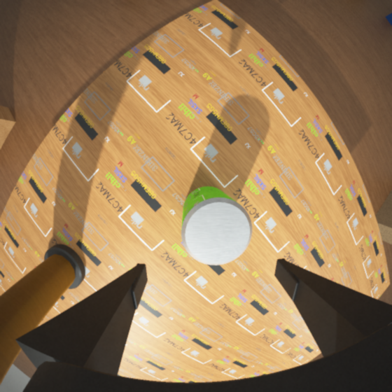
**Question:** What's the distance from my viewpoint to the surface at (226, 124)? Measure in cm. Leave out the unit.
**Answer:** 28.2

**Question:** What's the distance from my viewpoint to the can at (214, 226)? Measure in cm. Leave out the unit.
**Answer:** 19.1

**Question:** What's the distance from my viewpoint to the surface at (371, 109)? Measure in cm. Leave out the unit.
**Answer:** 102.8

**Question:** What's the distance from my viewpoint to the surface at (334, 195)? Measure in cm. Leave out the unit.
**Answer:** 30.9

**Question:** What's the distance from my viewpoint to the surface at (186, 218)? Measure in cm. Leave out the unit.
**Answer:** 19.1

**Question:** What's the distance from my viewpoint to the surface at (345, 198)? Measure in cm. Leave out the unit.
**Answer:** 31.1

